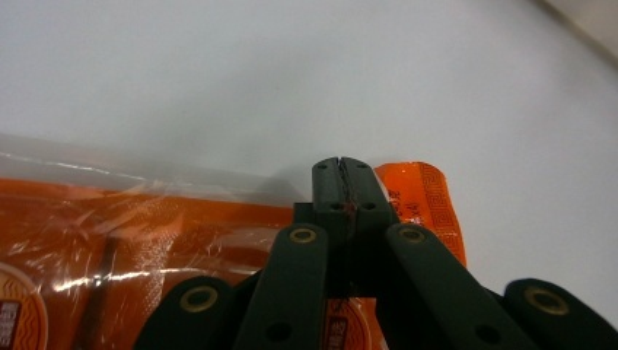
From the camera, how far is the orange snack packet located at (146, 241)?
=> 8.5cm
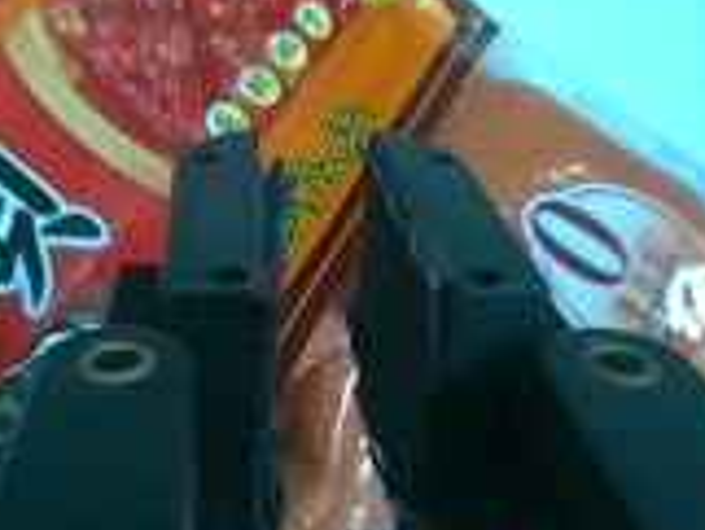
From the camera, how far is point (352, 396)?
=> 13.8cm
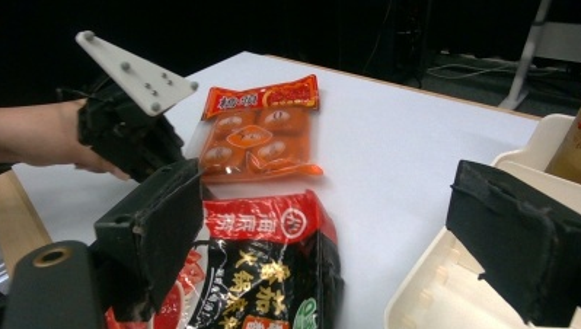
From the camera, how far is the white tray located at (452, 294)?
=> 23.7cm
